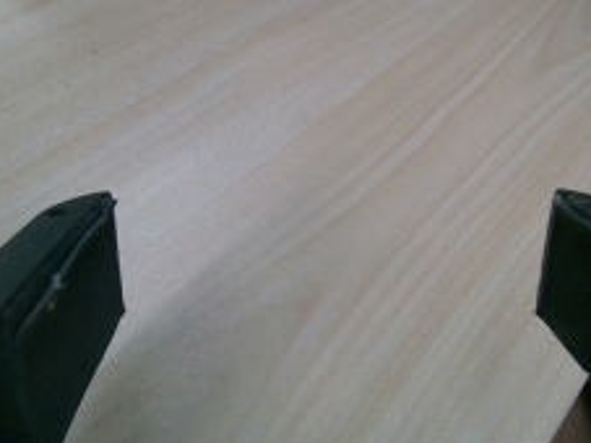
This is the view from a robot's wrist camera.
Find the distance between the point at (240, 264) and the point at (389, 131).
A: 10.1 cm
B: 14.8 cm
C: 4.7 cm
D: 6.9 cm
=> D
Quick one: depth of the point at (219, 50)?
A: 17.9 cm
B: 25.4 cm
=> A
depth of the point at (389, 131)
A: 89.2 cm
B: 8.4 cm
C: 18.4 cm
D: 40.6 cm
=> C
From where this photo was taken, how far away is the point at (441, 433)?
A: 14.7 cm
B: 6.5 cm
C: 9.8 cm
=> A
